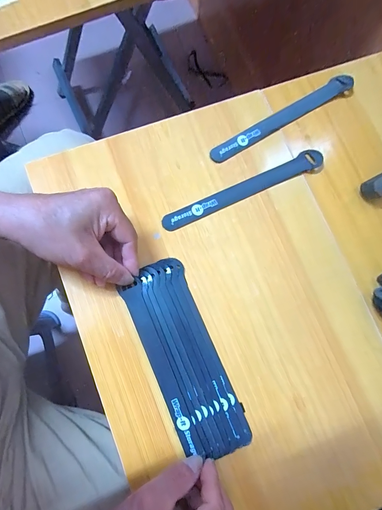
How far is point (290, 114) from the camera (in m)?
0.324
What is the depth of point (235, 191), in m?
0.312
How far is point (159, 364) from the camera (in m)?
0.275
